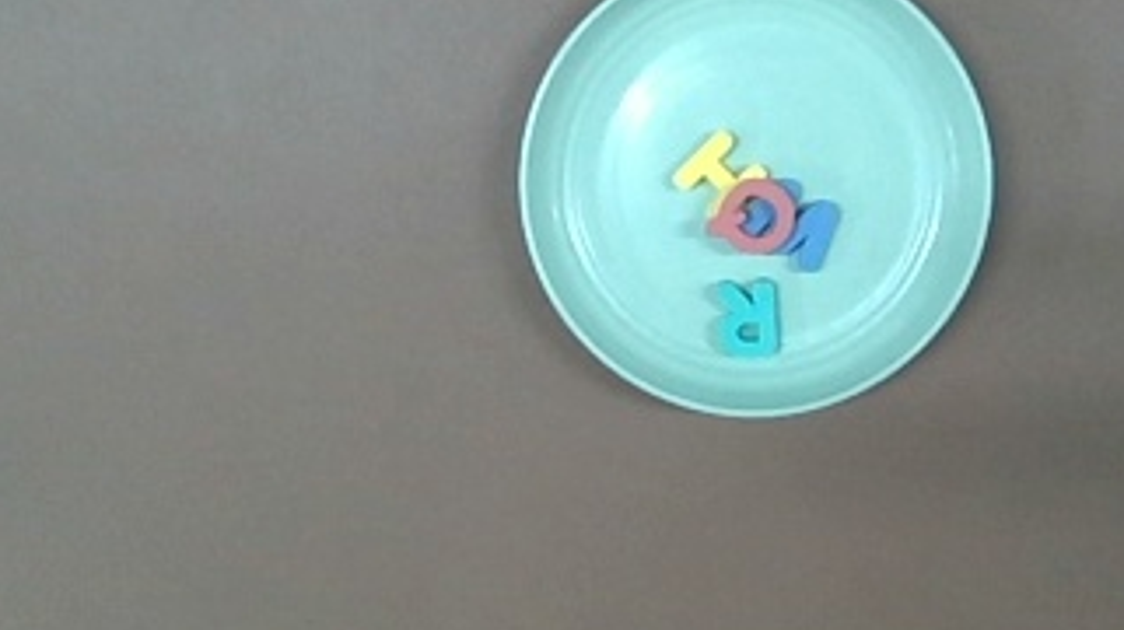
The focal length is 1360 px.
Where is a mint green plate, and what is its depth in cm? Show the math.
Pixel: (782, 47)
Opposite edges: (519, 182), (989, 182)
Size in the image = 989 − 519 = 470 px
Real size ≈ 19.8 cm
Distance from the camera = focal length × real size / size in the image = 1360 × 19.8 / 470 = 57.3 cm
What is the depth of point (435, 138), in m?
0.600
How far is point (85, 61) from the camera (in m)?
0.598
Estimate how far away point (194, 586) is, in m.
0.627
